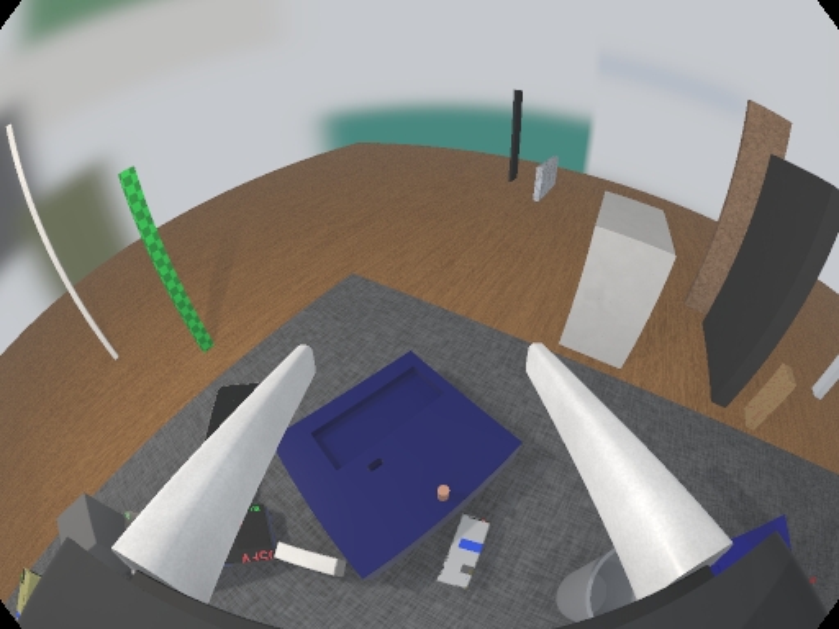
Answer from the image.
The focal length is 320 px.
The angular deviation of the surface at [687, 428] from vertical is 90 deg.
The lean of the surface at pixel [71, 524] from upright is 90 deg.
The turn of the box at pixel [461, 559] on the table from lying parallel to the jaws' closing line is 68 deg.
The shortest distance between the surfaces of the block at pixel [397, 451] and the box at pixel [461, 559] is 5 mm.
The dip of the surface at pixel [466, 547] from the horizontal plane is 0 deg.
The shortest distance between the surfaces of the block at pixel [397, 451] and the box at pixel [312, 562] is 6 mm.
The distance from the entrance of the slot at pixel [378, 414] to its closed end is 9 mm.
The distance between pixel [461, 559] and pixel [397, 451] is 105 mm.
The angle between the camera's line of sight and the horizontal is 41 deg.
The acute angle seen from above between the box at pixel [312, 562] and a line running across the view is 7 deg.
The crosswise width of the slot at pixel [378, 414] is 45 mm.
